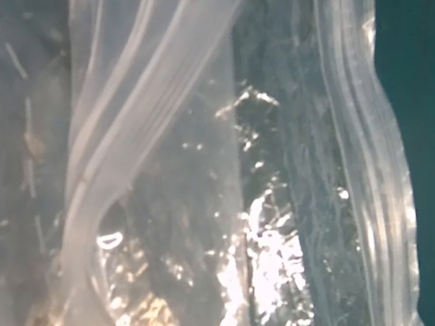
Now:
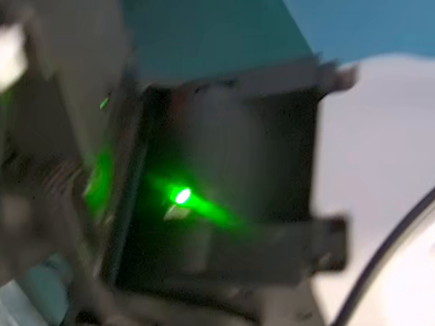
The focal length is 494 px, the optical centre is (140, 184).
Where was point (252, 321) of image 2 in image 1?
moved
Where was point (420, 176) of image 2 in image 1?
out of view
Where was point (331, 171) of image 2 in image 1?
out of view
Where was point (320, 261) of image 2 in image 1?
moved
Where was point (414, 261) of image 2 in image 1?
out of view
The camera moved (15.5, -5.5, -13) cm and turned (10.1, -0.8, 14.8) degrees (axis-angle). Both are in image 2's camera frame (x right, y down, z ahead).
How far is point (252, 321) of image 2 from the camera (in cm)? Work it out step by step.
Match in image 1: it moved, so can't triangulate
Depth ≈ 12.4 cm
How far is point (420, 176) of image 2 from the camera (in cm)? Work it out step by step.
Match in image 1: out of view, so can't triangulate
Depth ≈ 10.9 cm
